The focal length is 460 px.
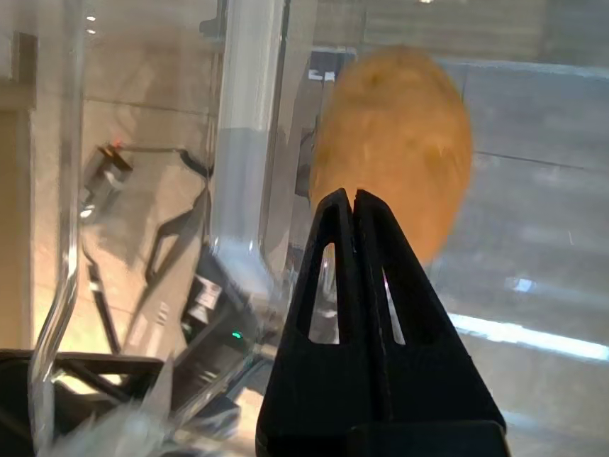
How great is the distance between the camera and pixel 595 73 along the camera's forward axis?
20.5cm

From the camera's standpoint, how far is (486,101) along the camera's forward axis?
0.23 m

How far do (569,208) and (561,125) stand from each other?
41 mm

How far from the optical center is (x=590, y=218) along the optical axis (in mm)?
219

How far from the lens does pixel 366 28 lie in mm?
238

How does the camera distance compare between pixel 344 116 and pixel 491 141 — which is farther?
pixel 491 141

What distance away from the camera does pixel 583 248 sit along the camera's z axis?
0.22 metres

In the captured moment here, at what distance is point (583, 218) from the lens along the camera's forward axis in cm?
22.0

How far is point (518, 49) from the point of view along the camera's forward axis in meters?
0.21

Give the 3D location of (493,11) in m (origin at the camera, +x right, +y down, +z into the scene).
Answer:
(0.091, -0.104, 0.215)

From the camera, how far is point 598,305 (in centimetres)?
22.1

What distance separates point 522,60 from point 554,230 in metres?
0.08

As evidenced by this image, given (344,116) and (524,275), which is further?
(524,275)

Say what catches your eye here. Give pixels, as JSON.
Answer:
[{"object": "clear drawer wall", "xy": [243, 140]}, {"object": "potato", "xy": [390, 147]}]

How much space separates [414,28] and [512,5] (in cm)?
4.6

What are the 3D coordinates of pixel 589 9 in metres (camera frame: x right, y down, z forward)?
(0.128, -0.098, 0.200)

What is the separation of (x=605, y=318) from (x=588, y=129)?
0.09 meters
